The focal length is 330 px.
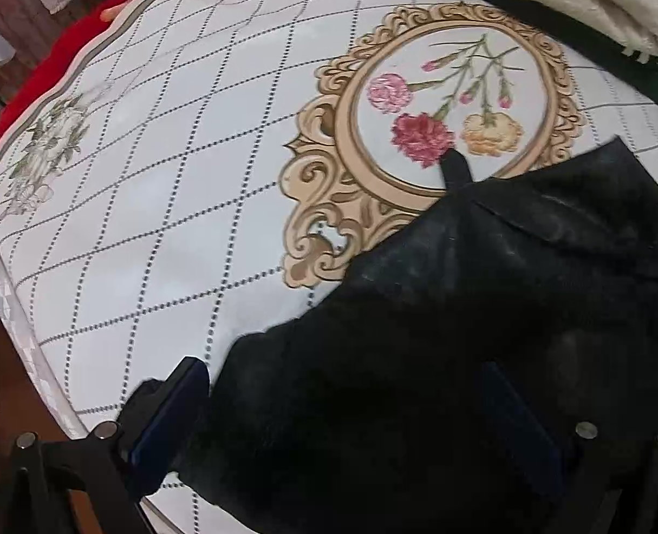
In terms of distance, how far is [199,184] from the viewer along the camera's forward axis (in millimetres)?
235

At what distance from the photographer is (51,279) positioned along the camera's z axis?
216 millimetres

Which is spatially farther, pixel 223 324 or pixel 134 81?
pixel 134 81

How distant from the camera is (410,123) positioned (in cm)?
23.4

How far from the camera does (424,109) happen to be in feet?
0.777

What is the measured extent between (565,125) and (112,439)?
0.360 metres

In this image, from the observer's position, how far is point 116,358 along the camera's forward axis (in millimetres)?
196

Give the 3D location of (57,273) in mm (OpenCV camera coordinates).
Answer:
(-234, 6, 216)

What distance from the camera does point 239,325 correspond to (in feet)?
0.674

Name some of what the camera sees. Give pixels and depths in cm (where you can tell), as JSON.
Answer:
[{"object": "black garment", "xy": [477, 328]}, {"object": "flower medallion", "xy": [439, 123], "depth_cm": 23.4}, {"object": "bed", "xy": [152, 166], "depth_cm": 24.1}]

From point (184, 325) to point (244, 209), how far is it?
89mm

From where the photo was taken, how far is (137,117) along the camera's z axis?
26.0 centimetres

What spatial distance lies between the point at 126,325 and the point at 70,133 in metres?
0.249

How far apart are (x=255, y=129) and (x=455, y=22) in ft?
0.798

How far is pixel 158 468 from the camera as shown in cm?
6.5

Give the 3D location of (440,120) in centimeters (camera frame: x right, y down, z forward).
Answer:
(8.7, -11.5, 23.4)

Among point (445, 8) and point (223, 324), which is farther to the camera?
point (445, 8)
